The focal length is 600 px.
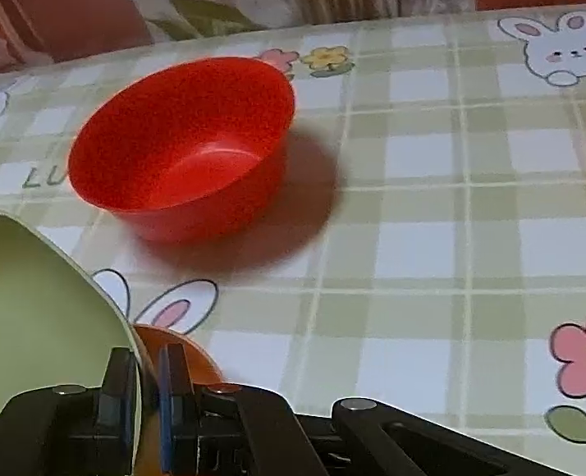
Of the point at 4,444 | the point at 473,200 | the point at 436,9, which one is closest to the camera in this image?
the point at 4,444

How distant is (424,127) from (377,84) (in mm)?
52

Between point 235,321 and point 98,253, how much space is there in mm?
94

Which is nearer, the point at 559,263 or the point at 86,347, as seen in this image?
the point at 86,347

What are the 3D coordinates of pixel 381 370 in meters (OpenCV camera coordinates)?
(0.036, 0.051, 0.237)

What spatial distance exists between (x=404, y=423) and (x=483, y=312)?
0.165 meters

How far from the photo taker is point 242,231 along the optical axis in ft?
0.998

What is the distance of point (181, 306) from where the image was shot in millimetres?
279

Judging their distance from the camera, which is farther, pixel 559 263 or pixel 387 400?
pixel 559 263

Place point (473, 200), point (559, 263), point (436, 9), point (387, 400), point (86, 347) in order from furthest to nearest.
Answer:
1. point (436, 9)
2. point (473, 200)
3. point (559, 263)
4. point (387, 400)
5. point (86, 347)

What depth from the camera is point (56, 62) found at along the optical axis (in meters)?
0.548

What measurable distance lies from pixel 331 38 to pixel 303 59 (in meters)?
0.031

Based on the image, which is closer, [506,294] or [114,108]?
[506,294]

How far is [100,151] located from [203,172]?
0.058 m

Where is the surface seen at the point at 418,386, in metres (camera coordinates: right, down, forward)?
(0.049, 0.056, 0.228)

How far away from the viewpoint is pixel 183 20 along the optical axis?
19.63 inches

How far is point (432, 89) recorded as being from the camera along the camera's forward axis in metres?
0.347

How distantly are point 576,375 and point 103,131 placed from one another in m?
0.257

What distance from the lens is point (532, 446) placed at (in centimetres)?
20.1

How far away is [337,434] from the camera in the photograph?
89 millimetres

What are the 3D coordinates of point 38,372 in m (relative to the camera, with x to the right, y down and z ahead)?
(-0.076, 0.042, 0.173)

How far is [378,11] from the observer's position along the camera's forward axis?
0.462 meters

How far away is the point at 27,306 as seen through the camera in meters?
0.183
